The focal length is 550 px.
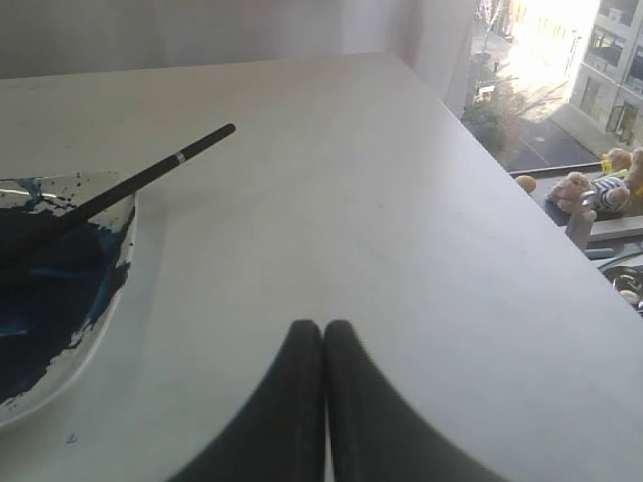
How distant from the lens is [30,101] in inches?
23.50

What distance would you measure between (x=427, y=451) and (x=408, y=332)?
270mm

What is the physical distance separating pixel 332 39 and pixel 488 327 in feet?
1.889

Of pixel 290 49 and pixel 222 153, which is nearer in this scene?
pixel 222 153

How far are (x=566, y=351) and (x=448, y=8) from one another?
626 mm

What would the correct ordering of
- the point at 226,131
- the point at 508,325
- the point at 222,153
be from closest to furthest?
the point at 508,325, the point at 226,131, the point at 222,153

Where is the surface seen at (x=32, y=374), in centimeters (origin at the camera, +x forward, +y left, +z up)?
(30.3, 15.7, -7.3)

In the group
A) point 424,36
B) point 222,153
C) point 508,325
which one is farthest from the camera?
point 424,36

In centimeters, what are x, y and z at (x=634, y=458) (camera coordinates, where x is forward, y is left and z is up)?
(27.4, -15.1, -10.4)

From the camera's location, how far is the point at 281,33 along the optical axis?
770 mm

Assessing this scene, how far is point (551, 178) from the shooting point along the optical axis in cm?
185.6

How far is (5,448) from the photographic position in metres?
0.277

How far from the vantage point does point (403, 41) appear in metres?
0.817

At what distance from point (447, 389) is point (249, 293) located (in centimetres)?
13.8

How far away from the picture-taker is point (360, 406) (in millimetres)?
83

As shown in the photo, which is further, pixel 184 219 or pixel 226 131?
pixel 226 131

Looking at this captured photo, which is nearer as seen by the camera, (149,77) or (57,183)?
(57,183)

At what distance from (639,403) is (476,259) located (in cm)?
13.1

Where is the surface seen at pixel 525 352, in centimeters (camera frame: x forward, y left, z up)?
(32.5, -11.8, -6.4)

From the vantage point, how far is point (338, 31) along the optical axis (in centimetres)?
78.6

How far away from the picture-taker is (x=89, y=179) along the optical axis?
43.1 centimetres

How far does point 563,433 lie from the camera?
0.934ft

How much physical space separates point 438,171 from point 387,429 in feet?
1.402
